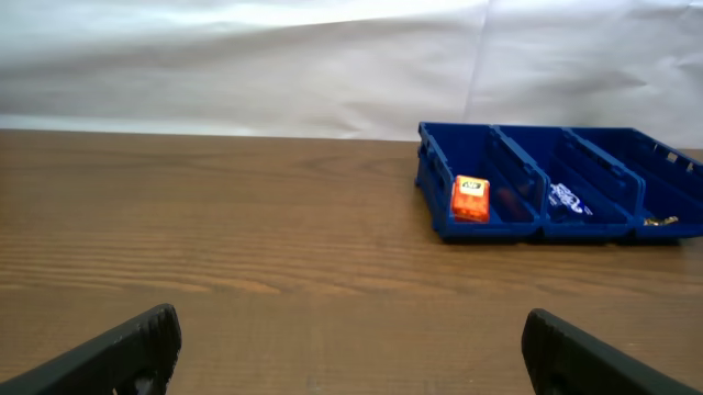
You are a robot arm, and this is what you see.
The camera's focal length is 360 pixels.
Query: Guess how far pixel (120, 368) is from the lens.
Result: Around 7.7 centimeters.
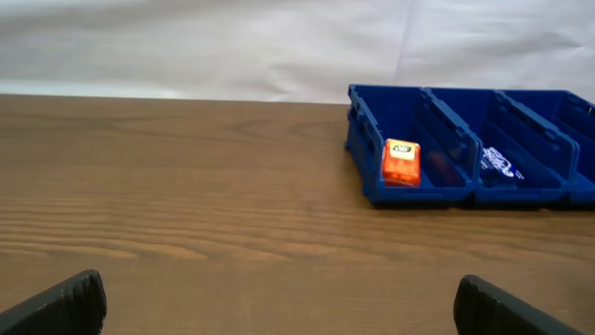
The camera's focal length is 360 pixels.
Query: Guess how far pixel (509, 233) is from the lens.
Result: Around 38.2 centimeters.
